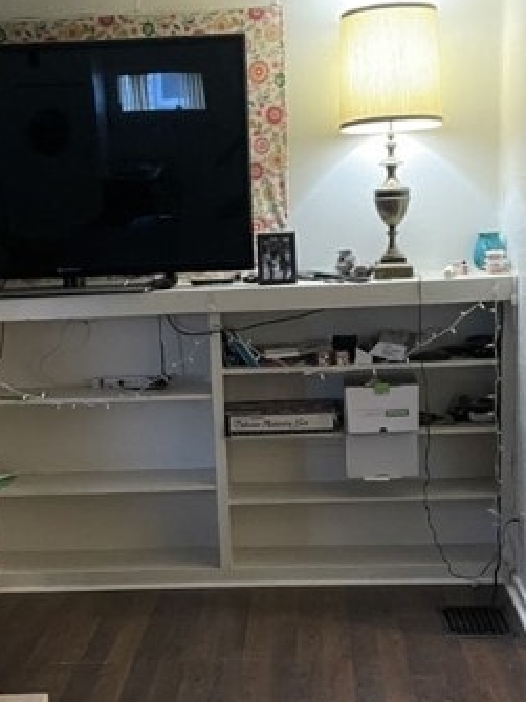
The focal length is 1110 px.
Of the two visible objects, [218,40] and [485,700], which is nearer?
[485,700]

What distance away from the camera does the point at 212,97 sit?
12.7 ft

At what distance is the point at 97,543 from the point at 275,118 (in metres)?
1.77

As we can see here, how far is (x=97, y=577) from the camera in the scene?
408 cm

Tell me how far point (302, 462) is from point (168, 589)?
2.35 ft

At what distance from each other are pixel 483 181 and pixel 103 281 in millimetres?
1424

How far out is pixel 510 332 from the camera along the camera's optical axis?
12.6 feet

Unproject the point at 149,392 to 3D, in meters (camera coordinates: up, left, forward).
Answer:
(-0.16, 0.41, 4.03)

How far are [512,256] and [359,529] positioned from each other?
3.86 ft

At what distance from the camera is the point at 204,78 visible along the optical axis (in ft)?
12.7

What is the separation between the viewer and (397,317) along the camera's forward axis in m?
4.24

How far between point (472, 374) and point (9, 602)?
1.92 metres

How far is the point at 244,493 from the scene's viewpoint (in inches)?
161

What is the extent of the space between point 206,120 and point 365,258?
800 millimetres

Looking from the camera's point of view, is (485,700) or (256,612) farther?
(256,612)

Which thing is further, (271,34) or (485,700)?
(271,34)

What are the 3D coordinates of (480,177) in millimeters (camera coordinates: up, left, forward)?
(621, -787, 4168)

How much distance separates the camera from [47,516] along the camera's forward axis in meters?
4.38

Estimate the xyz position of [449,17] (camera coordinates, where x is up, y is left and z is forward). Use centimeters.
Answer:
(116, -65, 409)

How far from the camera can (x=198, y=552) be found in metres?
4.25

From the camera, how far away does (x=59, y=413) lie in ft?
14.1
